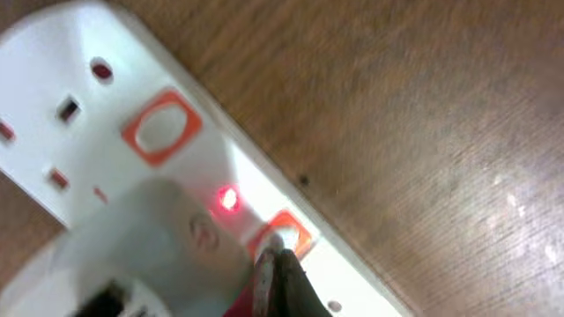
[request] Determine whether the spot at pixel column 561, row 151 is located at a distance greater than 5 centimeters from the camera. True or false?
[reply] true
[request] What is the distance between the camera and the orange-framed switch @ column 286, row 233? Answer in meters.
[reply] 0.102 meters
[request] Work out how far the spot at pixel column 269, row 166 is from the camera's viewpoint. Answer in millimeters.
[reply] 106 millimeters
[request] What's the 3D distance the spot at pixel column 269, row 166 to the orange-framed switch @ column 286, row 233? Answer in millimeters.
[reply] 25 millimeters
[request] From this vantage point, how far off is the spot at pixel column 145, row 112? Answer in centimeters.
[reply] 9.7 centimeters
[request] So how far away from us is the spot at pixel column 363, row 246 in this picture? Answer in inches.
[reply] 4.6 inches
